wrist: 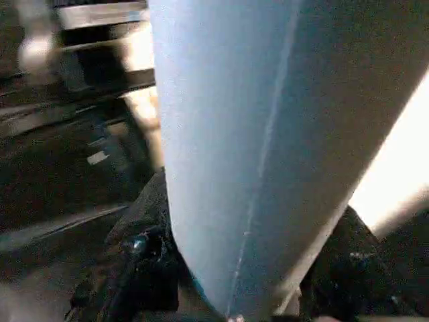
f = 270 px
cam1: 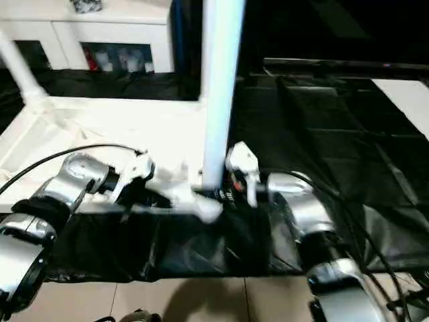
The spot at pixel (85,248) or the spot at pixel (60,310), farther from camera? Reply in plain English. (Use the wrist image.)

The spot at pixel (85,248), by depth.

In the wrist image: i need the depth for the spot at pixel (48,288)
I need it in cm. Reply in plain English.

That's 16.7 cm.

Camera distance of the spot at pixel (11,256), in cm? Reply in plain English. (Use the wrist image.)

It's roughly 18.4 cm from the lens.

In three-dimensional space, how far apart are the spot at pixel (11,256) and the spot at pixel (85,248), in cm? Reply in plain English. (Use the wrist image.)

Around 5.0 cm, point to point.

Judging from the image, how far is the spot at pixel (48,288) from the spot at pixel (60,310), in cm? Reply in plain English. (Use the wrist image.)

Just about 1.8 cm.

